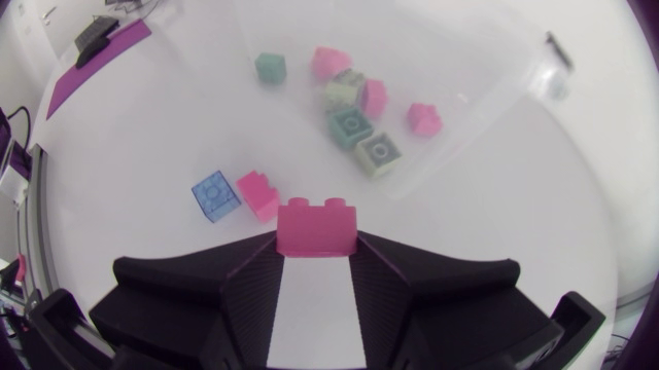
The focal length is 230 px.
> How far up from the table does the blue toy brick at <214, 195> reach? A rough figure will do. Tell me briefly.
It stands 0.02m high.
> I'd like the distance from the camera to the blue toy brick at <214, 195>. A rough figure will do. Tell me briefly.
Maybe 0.18m.
